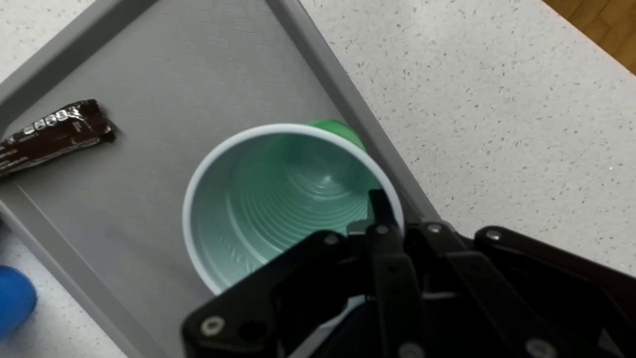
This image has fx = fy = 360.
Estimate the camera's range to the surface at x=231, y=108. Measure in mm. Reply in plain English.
From the look of it, the surface at x=231, y=108 is 291 mm from the camera.
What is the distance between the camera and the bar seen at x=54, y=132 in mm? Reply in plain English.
The z-distance from the camera to the bar seen at x=54, y=132 is 275 mm.
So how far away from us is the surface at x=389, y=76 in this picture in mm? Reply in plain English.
The distance from the camera to the surface at x=389, y=76 comes out to 282 mm.
